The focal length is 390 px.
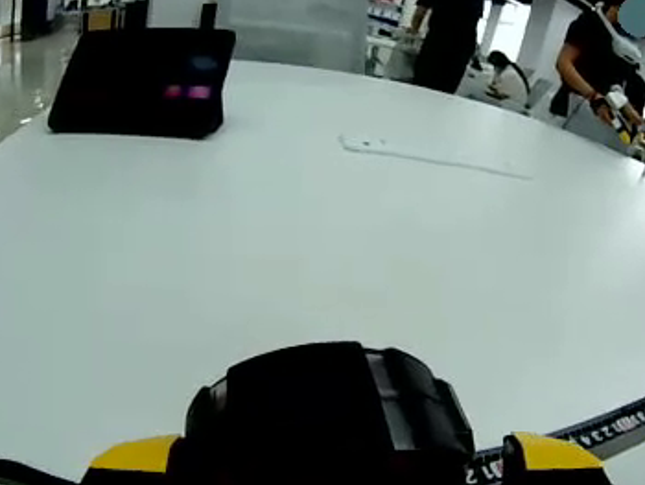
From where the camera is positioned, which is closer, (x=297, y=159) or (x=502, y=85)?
(x=297, y=159)

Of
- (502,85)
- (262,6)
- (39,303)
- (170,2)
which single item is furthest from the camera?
(170,2)

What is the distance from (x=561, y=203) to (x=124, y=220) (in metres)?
0.538

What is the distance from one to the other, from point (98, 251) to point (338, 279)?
0.557ft

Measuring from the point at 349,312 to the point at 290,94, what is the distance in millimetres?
538

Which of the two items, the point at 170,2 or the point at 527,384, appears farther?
the point at 170,2

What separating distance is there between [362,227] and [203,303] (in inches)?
5.93

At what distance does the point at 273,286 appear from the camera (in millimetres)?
245

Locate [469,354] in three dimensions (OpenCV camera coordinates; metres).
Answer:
(0.088, 0.068, 0.218)

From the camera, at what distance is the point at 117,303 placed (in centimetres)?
20.8

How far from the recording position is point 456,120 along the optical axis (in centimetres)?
75.2

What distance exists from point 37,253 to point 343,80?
814 millimetres

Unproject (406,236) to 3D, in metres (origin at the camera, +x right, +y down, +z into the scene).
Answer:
(0.070, -0.005, 0.322)

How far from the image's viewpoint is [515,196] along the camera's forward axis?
0.460 meters

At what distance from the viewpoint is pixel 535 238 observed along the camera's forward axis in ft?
1.211

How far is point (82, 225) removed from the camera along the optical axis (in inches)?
10.31

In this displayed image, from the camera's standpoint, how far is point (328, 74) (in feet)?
3.024

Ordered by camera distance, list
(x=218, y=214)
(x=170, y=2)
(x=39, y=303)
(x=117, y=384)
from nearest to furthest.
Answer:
(x=117, y=384), (x=39, y=303), (x=218, y=214), (x=170, y=2)

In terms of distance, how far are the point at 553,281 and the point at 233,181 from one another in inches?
12.11

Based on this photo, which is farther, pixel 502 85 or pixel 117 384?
pixel 502 85

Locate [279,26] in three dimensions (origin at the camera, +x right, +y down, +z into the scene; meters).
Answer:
(-0.142, -0.646, 1.044)

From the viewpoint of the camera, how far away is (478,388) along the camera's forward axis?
0.646 feet

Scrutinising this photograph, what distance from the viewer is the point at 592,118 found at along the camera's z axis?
1.235 metres
